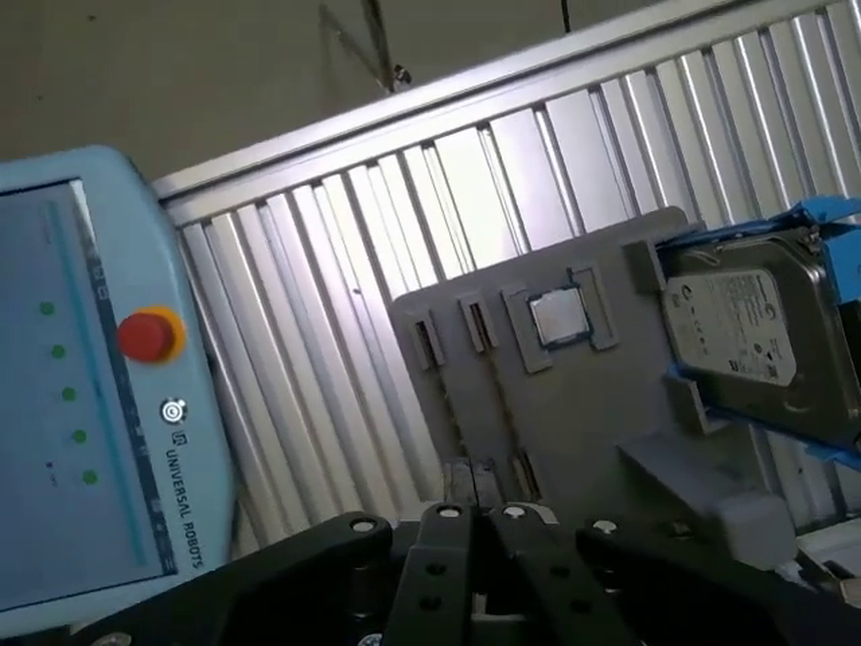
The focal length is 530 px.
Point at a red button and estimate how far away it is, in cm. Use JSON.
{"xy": [144, 335], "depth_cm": 31.0}
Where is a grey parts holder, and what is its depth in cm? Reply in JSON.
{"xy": [518, 403], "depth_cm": 35.9}
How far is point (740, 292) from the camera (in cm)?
26.2
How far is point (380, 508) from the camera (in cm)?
37.1
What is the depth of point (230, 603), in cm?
8.1
